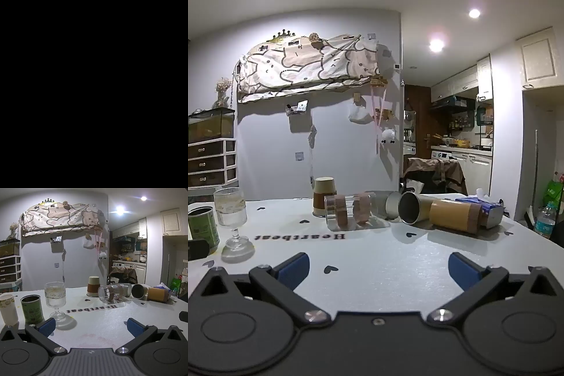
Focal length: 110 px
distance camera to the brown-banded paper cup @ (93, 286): 57.2 cm
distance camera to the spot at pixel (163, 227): 143.3 cm
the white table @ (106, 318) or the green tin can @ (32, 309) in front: the green tin can
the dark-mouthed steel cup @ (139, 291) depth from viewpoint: 56.3 cm
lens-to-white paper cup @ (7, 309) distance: 24.8 cm
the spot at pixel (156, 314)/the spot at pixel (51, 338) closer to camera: the spot at pixel (51, 338)
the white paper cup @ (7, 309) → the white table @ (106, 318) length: 33.6 cm
